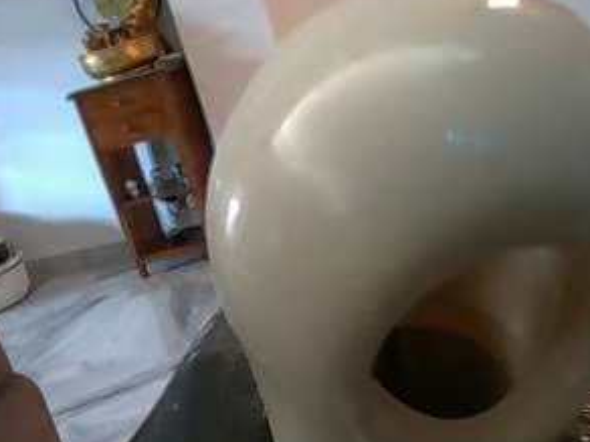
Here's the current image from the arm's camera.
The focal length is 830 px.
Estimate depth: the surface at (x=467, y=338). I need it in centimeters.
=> Maybe 5.7 centimeters.
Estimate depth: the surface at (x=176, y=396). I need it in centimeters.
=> Maybe 6.9 centimeters.
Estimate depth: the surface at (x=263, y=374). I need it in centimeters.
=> Maybe 5.7 centimeters.
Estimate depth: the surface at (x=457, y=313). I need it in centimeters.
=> Maybe 5.7 centimeters.
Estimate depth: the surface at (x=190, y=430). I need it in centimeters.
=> Maybe 6.3 centimeters.
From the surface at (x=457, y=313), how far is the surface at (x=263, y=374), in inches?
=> Around 0.6 inches, point to point.
